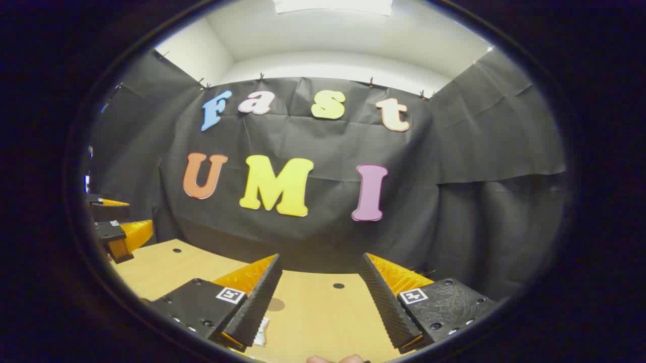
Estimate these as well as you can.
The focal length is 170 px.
Input: Which is nearer to us in this shot, the spot at pixel (344, 82) or the spot at pixel (346, 265)?
Output: The spot at pixel (346, 265).
Input: Which is nearer to us in this shot, the spot at pixel (431, 189) or the spot at pixel (436, 284)?
Output: The spot at pixel (436, 284).
Input: Estimate the camera's range to the spot at pixel (324, 274). (in centimetres)
Output: Roughly 74.8 centimetres.
